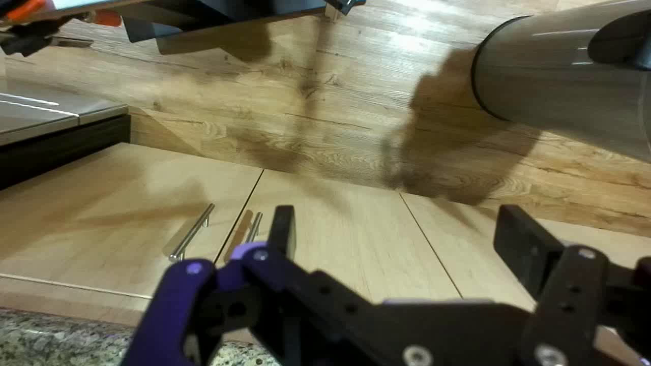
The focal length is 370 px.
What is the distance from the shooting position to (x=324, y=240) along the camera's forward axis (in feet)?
1.86

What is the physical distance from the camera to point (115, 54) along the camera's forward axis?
0.72 m

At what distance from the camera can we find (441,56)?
2.416ft

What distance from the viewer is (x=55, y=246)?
1.343 ft

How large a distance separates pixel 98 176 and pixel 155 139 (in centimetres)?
20.7

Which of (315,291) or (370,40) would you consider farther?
(370,40)

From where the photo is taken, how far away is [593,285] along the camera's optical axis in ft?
0.31

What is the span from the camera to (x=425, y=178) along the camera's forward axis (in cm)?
82.6

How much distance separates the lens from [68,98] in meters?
0.69

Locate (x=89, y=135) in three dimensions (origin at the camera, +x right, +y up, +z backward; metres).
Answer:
(-0.417, 0.084, -0.652)

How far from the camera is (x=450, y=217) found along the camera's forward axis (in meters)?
0.75

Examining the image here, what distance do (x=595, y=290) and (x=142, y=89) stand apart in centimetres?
81.1

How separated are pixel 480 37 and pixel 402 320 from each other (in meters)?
0.77

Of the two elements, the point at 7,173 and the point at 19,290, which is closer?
the point at 19,290

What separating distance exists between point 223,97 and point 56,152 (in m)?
0.30

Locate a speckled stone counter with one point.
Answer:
[65,336]

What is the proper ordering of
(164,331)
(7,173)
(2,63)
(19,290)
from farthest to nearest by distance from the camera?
1. (2,63)
2. (7,173)
3. (19,290)
4. (164,331)

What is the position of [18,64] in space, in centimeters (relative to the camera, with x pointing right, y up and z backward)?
(-59.8, 23.0, -72.1)
